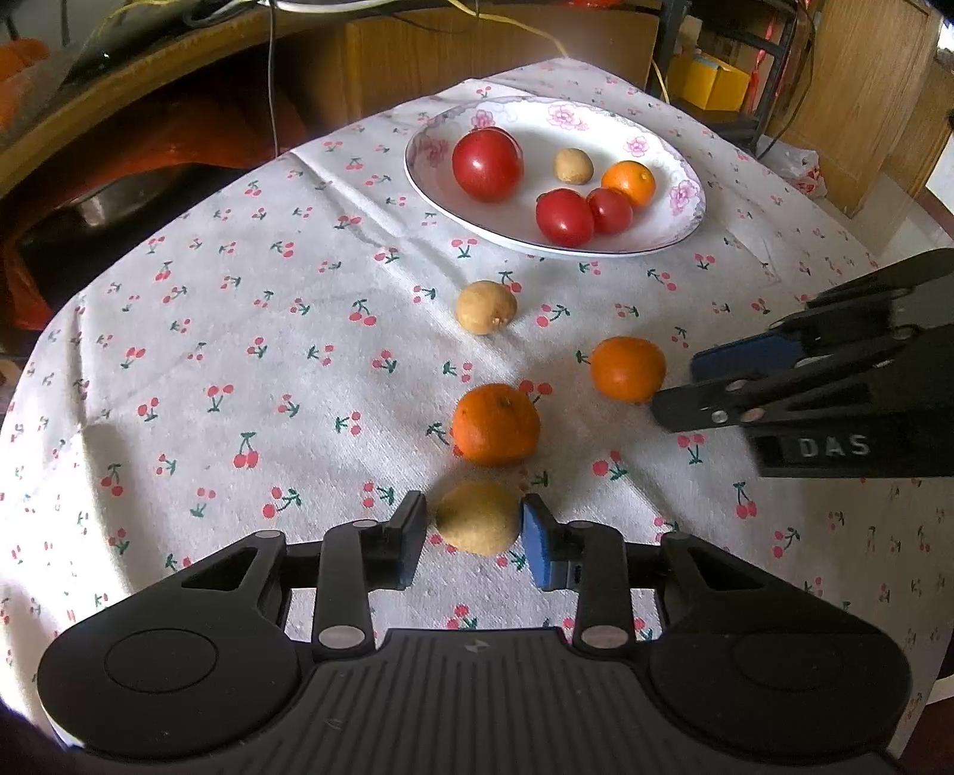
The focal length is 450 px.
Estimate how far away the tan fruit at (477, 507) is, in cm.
15.0
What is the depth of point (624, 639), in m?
0.060
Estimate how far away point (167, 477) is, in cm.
16.5
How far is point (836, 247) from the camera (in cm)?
26.5
